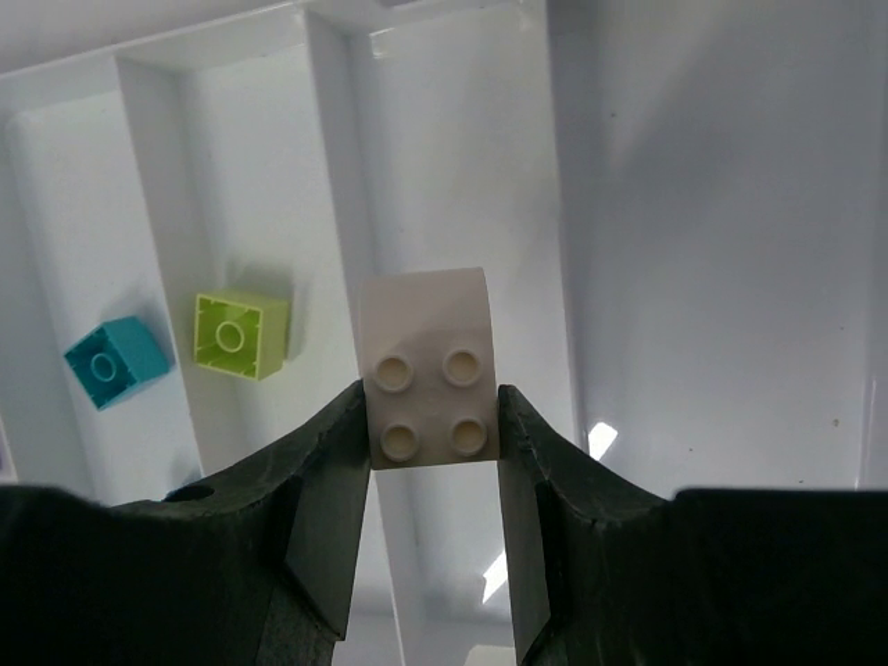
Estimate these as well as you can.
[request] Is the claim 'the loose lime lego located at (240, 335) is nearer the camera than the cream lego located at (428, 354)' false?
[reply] Yes
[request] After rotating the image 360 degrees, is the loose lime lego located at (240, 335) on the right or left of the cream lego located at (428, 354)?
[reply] Left
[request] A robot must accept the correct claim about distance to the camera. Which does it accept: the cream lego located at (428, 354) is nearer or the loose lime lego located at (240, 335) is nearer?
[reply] The cream lego is nearer
